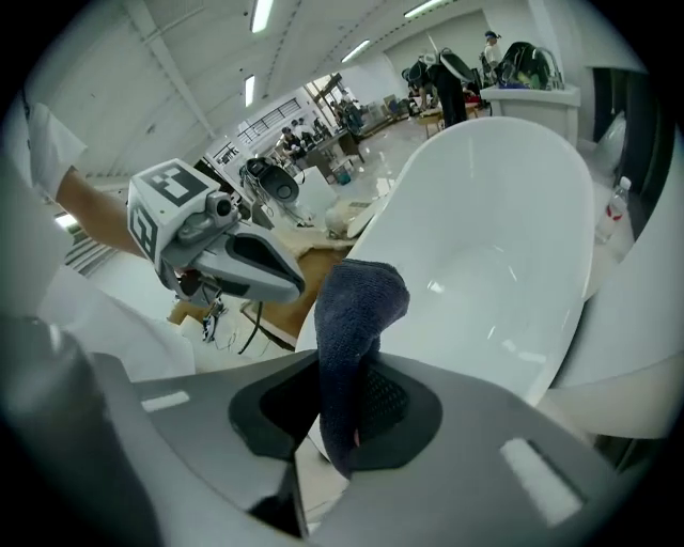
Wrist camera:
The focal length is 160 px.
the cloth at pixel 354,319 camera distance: 0.087 meters
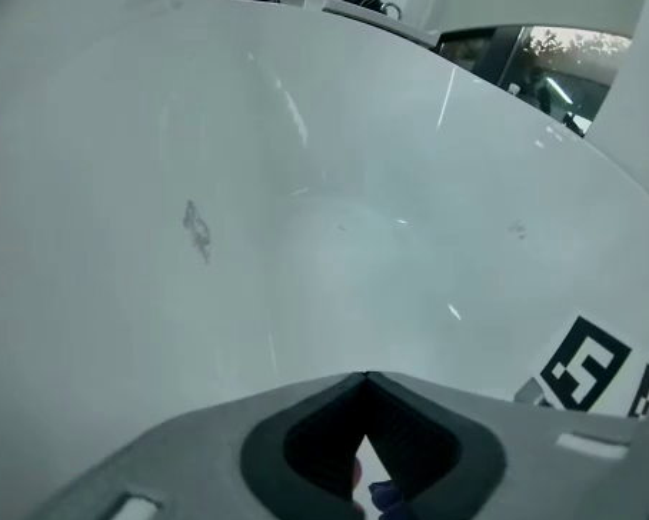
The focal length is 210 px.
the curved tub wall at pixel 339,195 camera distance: 0.654 meters
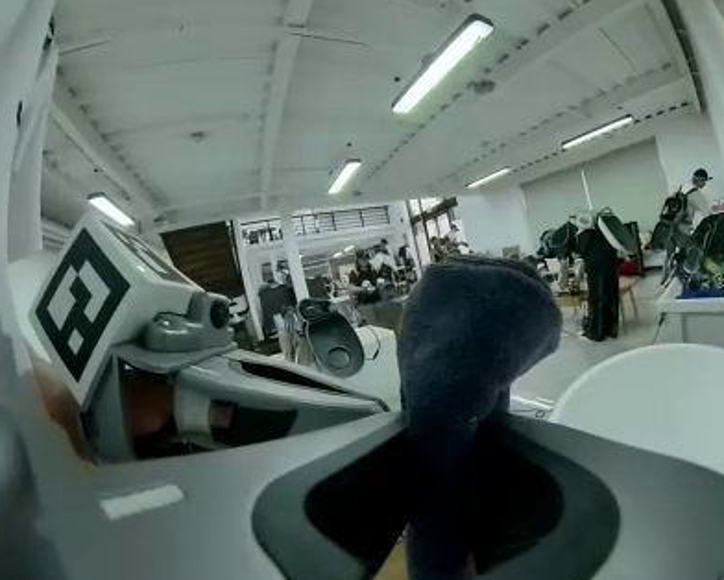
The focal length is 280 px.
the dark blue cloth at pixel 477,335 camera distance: 0.081 meters
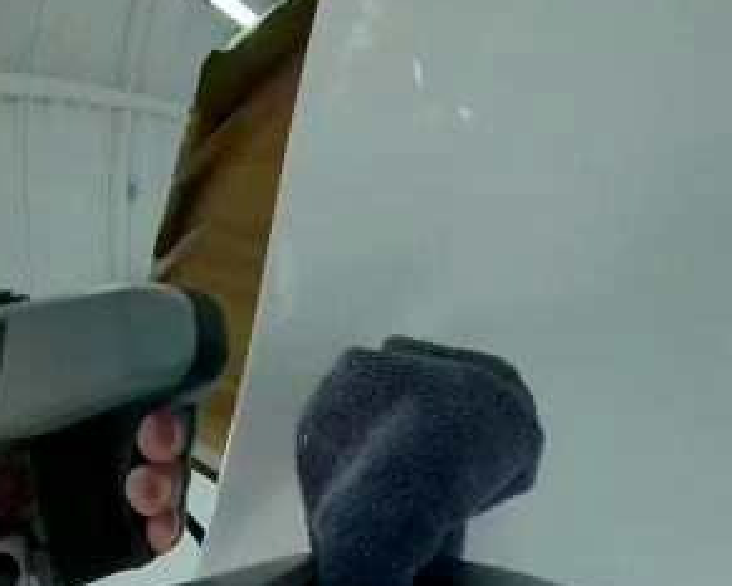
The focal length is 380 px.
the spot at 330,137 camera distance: 0.156 meters
